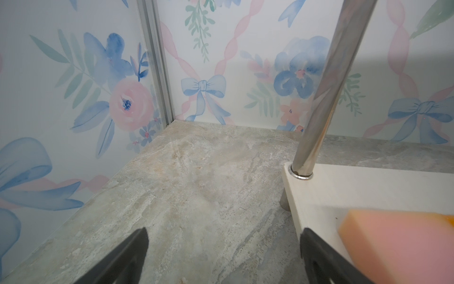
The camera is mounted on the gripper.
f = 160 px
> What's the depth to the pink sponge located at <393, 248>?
around 0.106 meters
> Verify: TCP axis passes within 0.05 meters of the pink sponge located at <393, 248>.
no
